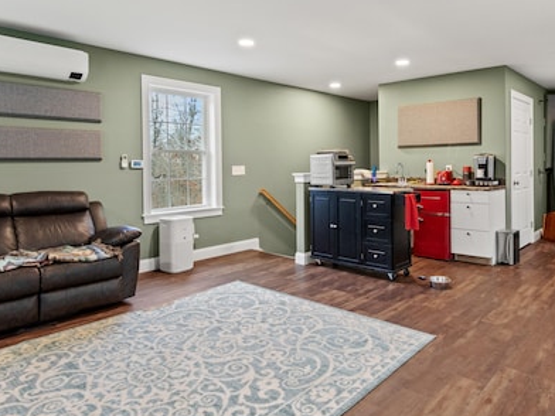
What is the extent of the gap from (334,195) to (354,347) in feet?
7.13

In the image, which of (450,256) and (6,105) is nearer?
(6,105)

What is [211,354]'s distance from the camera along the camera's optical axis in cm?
279

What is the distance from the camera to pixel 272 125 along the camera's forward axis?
6.21m

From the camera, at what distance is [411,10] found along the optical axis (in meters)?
3.20

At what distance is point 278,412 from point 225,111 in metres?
4.25

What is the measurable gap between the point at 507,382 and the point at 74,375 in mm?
2504

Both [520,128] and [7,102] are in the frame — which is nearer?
[7,102]

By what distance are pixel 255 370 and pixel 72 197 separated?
8.65ft

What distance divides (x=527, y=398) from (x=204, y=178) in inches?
172

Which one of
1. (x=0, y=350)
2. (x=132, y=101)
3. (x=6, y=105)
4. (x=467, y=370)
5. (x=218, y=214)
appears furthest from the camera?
(x=218, y=214)

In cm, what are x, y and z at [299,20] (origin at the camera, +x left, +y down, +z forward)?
(-20, -169, 351)

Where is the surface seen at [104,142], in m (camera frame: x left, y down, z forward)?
(1.87, -0.74, 4.58)

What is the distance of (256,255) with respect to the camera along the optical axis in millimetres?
5688

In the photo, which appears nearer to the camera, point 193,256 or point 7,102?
point 7,102

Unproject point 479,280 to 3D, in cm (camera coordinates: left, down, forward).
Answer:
(-213, 76, 422)

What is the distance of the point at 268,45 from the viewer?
4277 mm

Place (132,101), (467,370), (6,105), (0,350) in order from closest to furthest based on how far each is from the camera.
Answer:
(467,370)
(0,350)
(6,105)
(132,101)

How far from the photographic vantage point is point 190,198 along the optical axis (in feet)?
18.1

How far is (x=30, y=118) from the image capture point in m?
4.06

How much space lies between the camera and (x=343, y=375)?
2.46 m

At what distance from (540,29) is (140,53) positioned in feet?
13.8

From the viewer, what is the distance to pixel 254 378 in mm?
2467
